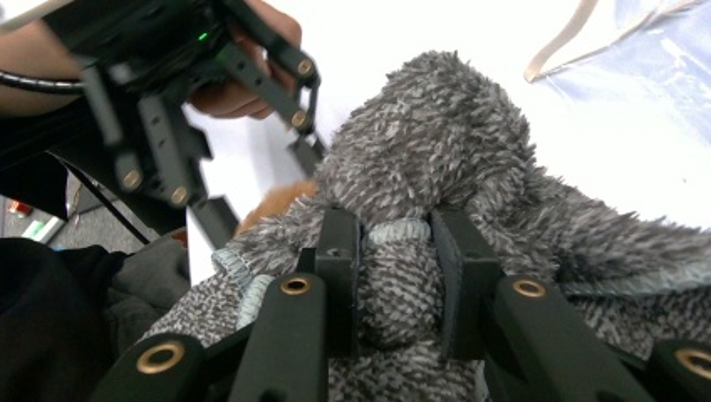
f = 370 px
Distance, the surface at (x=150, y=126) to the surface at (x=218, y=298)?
Just about 9.9 cm.
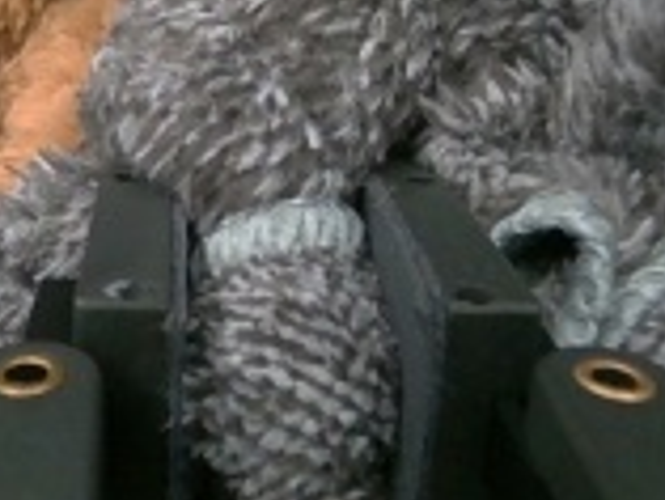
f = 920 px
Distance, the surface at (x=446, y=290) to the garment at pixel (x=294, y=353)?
Just about 1.5 cm.
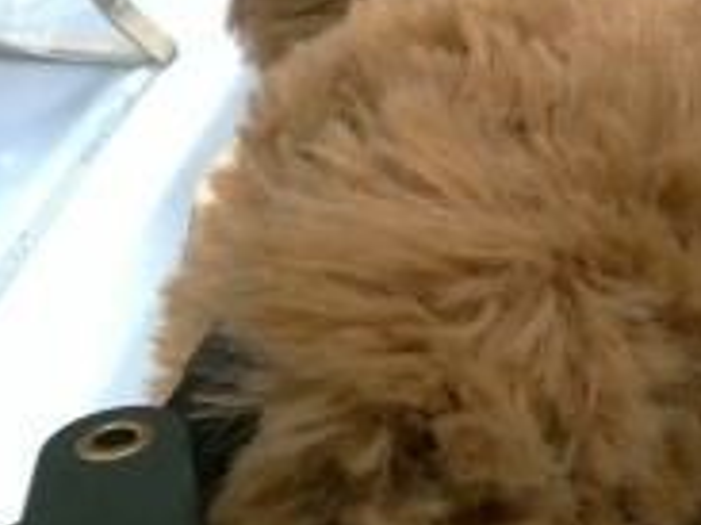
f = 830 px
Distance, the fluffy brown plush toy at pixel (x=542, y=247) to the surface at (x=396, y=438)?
Just about 2.3 cm.
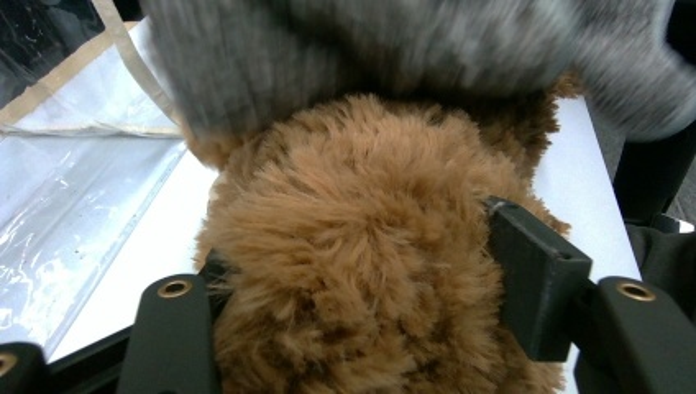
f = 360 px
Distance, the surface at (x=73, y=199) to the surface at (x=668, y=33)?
Just about 48.9 cm.
